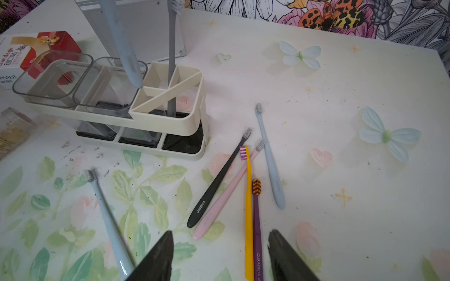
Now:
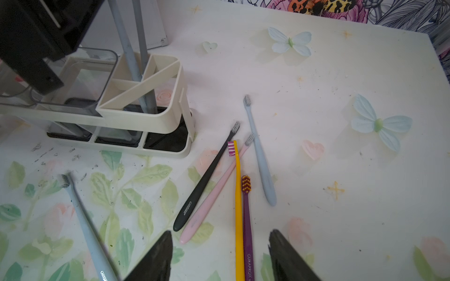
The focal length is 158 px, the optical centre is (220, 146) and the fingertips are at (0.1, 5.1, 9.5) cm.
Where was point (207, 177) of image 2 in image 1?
[220, 179]
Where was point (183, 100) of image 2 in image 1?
[203, 107]
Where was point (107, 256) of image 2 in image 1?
[126, 247]
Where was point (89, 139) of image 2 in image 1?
[114, 139]
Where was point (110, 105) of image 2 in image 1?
[141, 109]
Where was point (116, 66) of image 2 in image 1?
[146, 75]
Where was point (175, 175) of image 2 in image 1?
[190, 175]
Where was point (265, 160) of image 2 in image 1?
[275, 165]
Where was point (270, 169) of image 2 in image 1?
[279, 174]
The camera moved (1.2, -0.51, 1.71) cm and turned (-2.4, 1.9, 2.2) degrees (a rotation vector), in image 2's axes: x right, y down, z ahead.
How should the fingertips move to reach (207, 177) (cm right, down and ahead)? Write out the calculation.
Match in image 1: (220, 179)
Lens distortion: small
With the camera's turn undone = (220, 179) rotated by (2.4, -1.9, -2.2) degrees = (216, 172)
Parallax in x = 216 − 207 = 9 px, too small to triangulate
Depth by eye ≈ 24.2 cm
Right of the camera ≈ -2.0 cm
Down from the camera ≈ 4.4 cm
From the fingertips = (right, down, depth) − fingertips = (-2.0, 4.4, 24.2) − (0.1, 5.1, 9.5) = (-2.1, -0.7, 14.7) cm
Is that point where the fingertips would close? no
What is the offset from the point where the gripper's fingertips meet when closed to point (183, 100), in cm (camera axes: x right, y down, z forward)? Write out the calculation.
Match in image 1: (203, 107)
Lens distortion: small
With the camera's turn undone = (203, 107) rotated by (2.4, -1.9, -2.2) degrees = (196, 101)
Parallax in x = 196 − 183 = 13 px
Pixels from centre = 196 − 220 = -24 px
Depth = (focal length × move right − pixels from centre × move ahead) / parallax = (158 × 1.2 − (-24) × 1.71) / 13 = (189.6 − (-41.04)) / 13 = 230.64 / 13 = 17.7 cm
Right of the camera ≈ -4.2 cm
Down from the camera ≈ -4.8 cm
From the fingertips = (right, down, depth) − fingertips = (-4.2, -4.8, 17.7) − (0.1, 5.1, 9.5) = (-4.3, -9.9, 8.2) cm
Is that point where the fingertips would close? no
